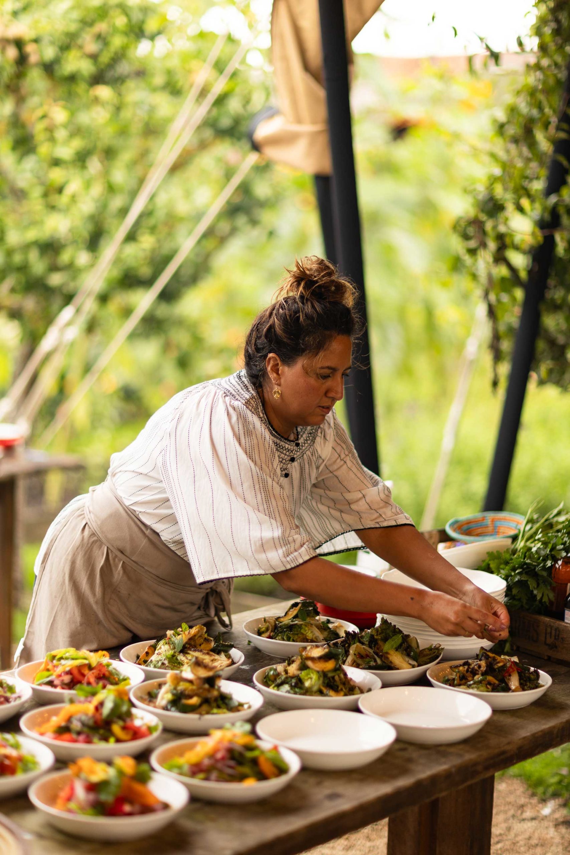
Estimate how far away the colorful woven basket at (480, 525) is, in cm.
259.4
